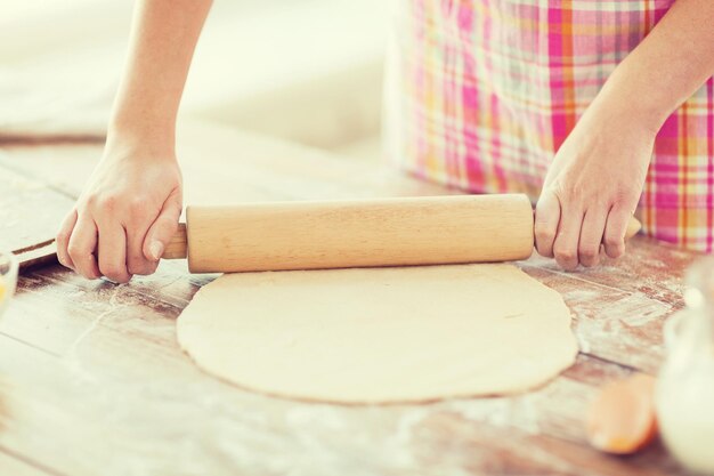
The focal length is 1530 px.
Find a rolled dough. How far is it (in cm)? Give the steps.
Pixel: (380, 333)
Endpoints: (178, 333), (571, 333)
Span in the image = 571 - 178 = 393 px
Real span ≈ 26.6 cm
Depth = focal length × real span / span in the image = 1530 × 26.6 / 393 = 103.6 cm
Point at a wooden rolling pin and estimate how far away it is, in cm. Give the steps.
Pixel: (355, 232)
Endpoints: (167, 249), (639, 225)
Span in the image = √((639 - 167)² + (249 - 225)²) = 473 px
Real span ≈ 34.6 cm
Depth = focal length × real span / span in the image = 1530 × 34.6 / 473 = 111.9 cm
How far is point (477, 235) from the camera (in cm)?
112.6
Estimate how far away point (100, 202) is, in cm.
111.1
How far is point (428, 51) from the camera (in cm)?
135.2
